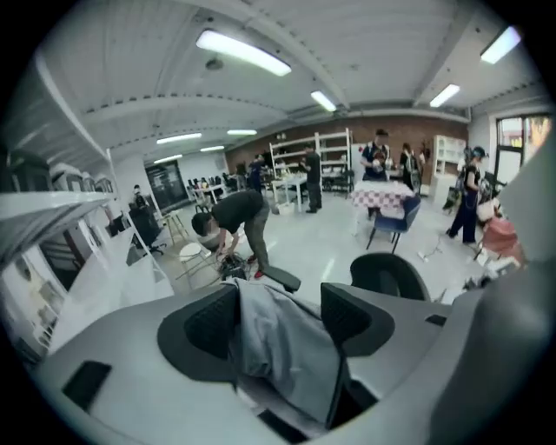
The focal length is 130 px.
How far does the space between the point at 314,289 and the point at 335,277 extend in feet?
1.078

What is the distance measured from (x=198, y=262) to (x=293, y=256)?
1.733 meters

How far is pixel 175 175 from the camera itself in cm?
511.7

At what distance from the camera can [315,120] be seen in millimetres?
3868

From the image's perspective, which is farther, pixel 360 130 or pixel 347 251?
pixel 360 130

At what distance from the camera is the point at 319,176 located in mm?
2747

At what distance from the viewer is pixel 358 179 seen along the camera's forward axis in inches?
140.78

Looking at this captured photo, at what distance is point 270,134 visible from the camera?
4.772 m

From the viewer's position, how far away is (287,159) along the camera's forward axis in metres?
4.989

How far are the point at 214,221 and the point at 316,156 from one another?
2282mm

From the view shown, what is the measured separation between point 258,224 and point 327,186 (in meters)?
3.795

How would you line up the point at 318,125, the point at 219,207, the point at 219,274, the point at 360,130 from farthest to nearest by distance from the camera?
the point at 318,125
the point at 360,130
the point at 219,274
the point at 219,207

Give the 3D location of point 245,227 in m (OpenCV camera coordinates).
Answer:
(-0.401, 0.072, 1.500)

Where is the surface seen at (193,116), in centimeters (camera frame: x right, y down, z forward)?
(-218.2, -263.6, 242.0)

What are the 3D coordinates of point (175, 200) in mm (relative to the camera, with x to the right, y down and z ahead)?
(-5069, -1008, 5318)

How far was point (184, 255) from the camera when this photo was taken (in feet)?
4.641

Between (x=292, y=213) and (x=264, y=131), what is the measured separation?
3.870 m

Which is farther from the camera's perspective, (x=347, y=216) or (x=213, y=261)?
(x=347, y=216)

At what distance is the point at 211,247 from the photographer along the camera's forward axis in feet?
7.597

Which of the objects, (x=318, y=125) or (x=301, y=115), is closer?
(x=301, y=115)

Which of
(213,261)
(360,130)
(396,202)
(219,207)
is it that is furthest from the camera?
(360,130)

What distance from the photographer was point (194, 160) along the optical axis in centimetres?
539.2

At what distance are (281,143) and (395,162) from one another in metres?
4.027
